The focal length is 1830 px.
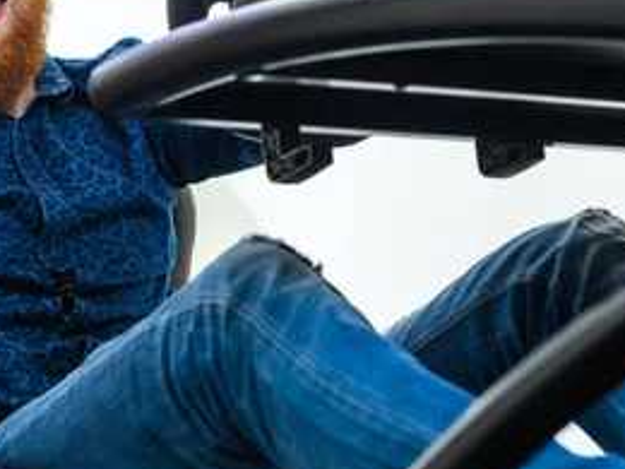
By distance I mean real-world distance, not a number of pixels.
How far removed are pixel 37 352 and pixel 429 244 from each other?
2631 millimetres

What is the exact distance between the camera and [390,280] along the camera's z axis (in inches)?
175

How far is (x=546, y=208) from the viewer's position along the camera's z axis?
412 cm

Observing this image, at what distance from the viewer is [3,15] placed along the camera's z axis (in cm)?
202

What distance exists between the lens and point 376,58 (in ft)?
2.83

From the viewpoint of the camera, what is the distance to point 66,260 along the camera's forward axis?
1.84 m

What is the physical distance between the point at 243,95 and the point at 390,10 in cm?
19

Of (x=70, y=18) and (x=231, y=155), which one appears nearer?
(x=231, y=155)

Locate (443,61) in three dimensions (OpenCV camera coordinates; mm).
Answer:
(63, -84, 886)

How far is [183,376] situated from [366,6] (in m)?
0.52

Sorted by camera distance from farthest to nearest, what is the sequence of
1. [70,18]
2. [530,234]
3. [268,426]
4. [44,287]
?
[70,18] → [44,287] → [530,234] → [268,426]

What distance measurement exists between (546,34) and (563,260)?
62 cm

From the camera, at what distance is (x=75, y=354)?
71.3 inches

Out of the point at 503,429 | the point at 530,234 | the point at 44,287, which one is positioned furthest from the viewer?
the point at 44,287

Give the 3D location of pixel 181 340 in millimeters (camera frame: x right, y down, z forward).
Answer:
(-89, 72, 1246)

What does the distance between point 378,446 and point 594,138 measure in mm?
223

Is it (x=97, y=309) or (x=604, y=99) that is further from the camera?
(x=97, y=309)

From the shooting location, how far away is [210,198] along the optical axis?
165 inches

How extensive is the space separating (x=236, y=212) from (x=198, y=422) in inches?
117

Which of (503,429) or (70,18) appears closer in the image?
(503,429)

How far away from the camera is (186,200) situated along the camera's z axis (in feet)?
6.69

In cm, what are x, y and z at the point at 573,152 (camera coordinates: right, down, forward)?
(57, -18, 403)

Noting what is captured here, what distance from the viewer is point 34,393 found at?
178 cm
